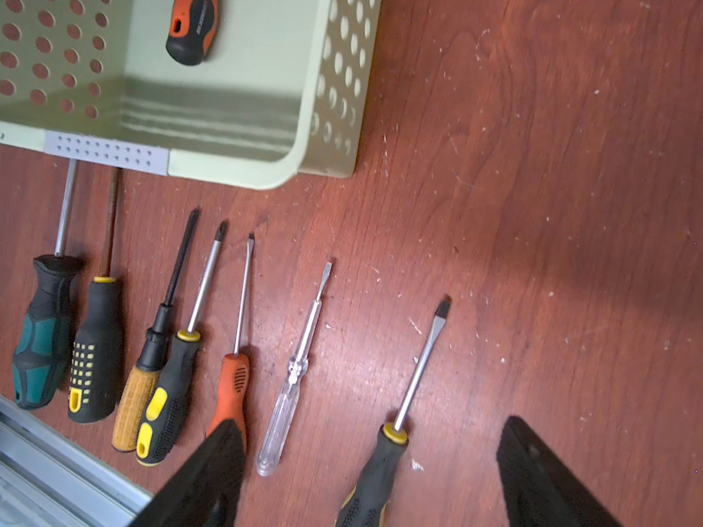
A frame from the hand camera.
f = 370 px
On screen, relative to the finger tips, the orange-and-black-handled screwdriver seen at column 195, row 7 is higher.
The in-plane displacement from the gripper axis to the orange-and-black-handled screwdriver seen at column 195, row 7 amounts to 4.6 inches to the left and 4.0 inches up.
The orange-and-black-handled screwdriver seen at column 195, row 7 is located 10.0 inches from the end effector's fingertips.
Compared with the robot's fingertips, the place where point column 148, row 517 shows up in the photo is lower.
